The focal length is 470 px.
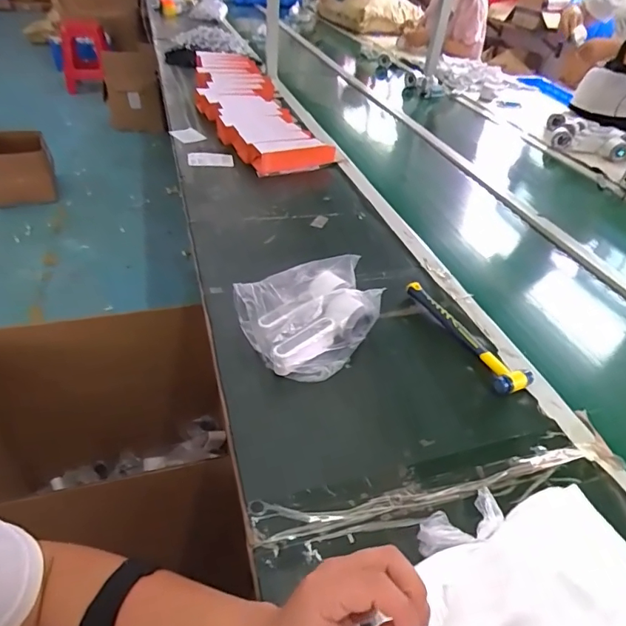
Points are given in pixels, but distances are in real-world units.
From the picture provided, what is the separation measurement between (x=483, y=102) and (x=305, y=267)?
146.7cm

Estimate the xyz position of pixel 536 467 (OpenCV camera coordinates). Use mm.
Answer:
(260, 179, 544)

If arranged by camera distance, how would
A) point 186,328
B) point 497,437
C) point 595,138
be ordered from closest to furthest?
point 497,437
point 186,328
point 595,138

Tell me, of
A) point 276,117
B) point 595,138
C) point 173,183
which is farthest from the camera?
point 173,183

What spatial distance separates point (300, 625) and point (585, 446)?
1.466 ft

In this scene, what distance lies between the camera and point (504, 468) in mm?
544

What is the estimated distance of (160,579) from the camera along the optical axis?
0.373m

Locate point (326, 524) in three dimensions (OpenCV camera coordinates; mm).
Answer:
(14, 215, 476)

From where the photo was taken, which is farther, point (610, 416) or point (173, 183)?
point (173, 183)

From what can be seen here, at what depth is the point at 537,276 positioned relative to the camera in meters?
2.107

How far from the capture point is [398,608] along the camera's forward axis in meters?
0.278

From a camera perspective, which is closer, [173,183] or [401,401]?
[401,401]

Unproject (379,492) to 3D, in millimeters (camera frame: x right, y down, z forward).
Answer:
(74, 197, 513)

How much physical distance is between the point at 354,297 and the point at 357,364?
0.317 ft

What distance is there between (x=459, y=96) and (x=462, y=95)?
0.011 metres

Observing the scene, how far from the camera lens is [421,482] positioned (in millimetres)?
526

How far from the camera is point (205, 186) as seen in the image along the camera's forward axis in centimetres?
105.0

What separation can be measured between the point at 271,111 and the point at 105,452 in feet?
3.363

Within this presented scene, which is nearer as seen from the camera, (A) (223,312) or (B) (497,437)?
(B) (497,437)

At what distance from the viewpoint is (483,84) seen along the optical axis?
1.845m

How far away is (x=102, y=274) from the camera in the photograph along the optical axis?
2.009 metres

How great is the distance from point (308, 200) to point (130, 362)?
0.519 meters

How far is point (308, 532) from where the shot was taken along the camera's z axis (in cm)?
46.8
